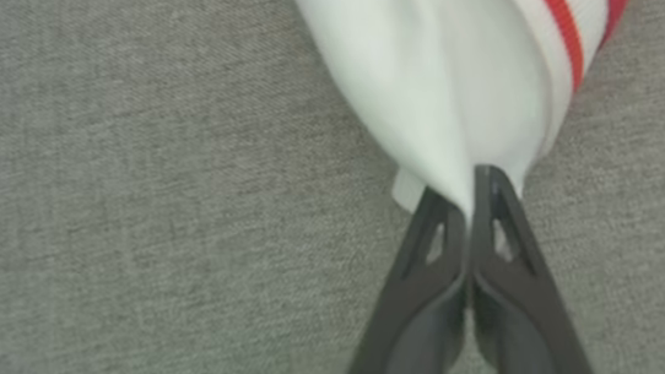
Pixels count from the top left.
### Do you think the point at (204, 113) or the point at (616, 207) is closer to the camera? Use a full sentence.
Checking the point at (204, 113) against the point at (616, 207), the one with less depth is the point at (616, 207).

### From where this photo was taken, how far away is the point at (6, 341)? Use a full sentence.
The z-distance from the camera to the point at (6, 341) is 6 inches.

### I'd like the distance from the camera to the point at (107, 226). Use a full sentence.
The point at (107, 226) has a depth from the camera of 6 inches.

